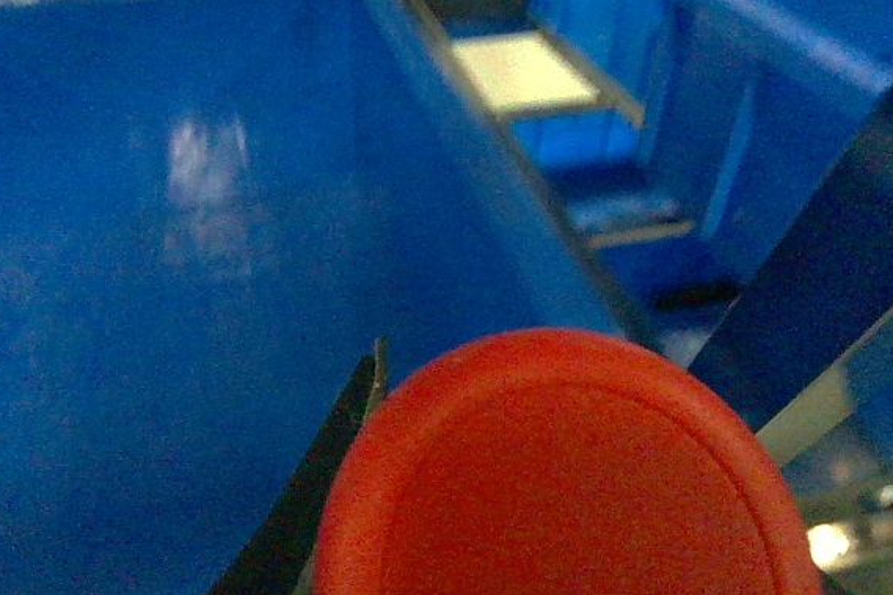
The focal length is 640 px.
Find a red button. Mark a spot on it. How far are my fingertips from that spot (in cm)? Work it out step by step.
Where the fingertips would meet: pixel (473, 384), depth ≈ 10.0 cm
Red button: pixel (564, 476), depth ≈ 6.4 cm
Ahead = object depth - fingertip depth = 6.4 - 10.0 = -3.6 cm
Right of the fingertips ≈ 0.6 cm
Down from the fingertips ≈ 0.1 cm
Straight-line distance = √(ahead² + right² + down²) = √((-3.6)² + 0.6² + 0.1²) = 3.7 cm
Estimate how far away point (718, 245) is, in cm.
43.4
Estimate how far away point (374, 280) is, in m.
0.432
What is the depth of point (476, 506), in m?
0.063
